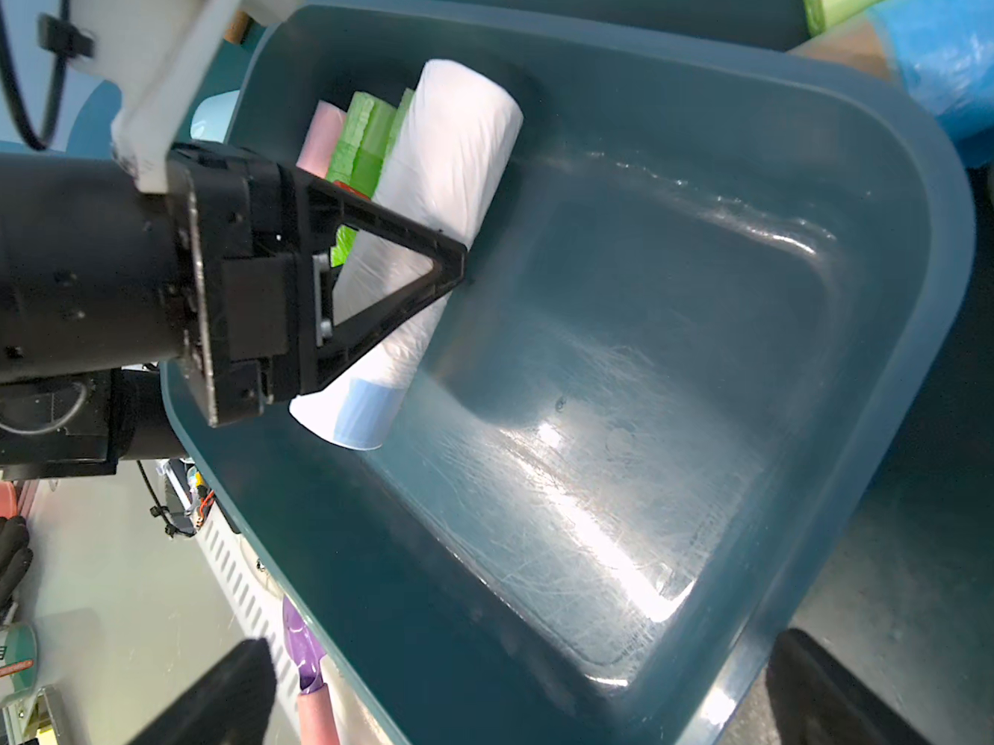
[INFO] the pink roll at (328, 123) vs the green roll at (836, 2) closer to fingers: The green roll
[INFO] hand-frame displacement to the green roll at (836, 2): 4.2 inches to the right, 4.8 inches up and 5.6 inches forward
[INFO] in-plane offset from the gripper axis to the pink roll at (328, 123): 4.3 inches to the left and 3.4 inches up
